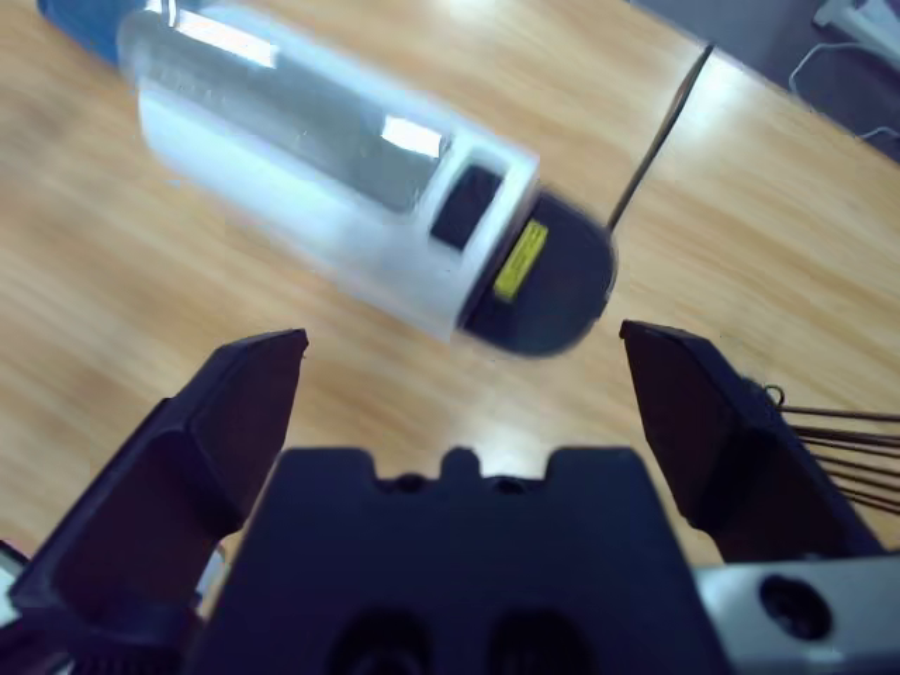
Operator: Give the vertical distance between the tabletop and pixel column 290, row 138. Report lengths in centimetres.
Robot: 21.6
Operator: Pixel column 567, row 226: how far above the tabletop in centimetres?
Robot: 16.7
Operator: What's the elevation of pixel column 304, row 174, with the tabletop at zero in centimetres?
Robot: 21.4
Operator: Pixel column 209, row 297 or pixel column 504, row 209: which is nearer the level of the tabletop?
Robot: pixel column 209, row 297
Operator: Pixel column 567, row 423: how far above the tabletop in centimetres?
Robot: 0.0
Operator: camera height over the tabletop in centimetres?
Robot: 40.9
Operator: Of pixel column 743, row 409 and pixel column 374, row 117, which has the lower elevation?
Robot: pixel column 374, row 117
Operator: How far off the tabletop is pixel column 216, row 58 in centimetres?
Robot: 21.7
